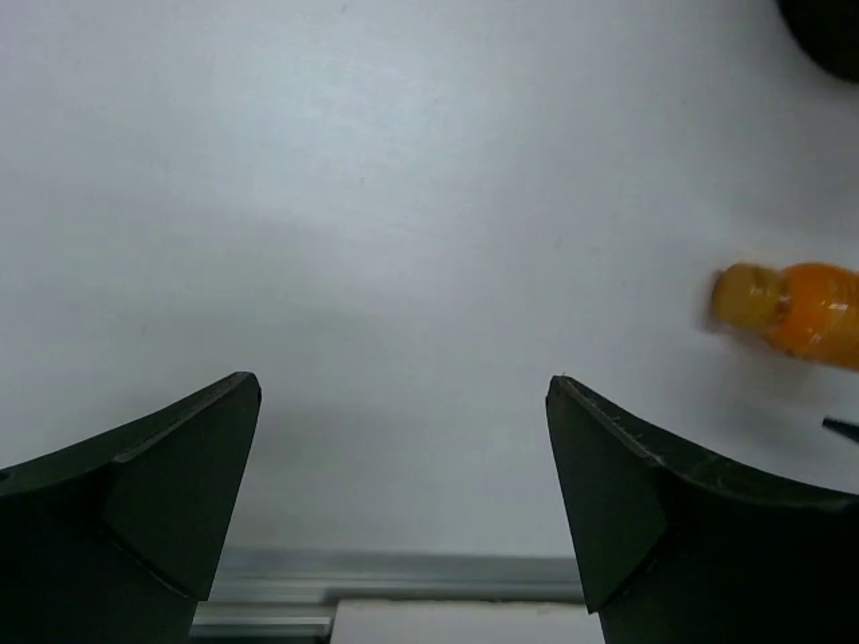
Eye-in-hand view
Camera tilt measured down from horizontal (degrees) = 72 degrees
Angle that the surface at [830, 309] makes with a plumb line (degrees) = 65 degrees
